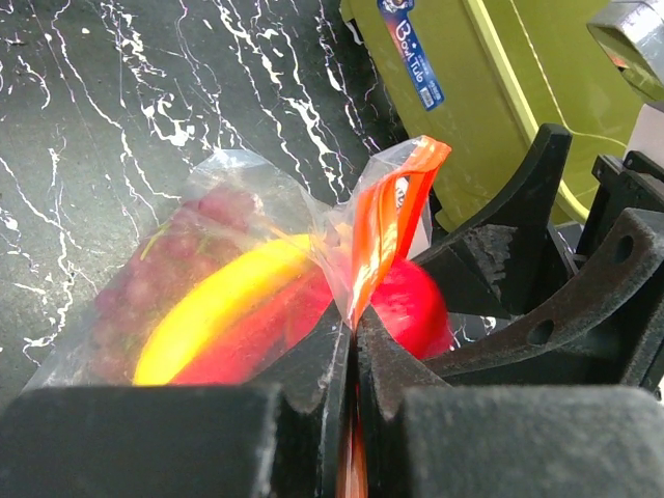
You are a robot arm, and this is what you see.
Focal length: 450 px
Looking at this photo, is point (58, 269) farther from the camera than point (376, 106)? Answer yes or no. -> no
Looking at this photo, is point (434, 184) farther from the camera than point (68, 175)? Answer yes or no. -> yes
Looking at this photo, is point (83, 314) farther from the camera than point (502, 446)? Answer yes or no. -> yes
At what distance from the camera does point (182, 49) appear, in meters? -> Point (182, 49) sits about 0.397 metres away.
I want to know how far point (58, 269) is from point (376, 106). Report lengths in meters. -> It's about 0.346 metres.
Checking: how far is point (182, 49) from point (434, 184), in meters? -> That's roughly 0.275 metres.
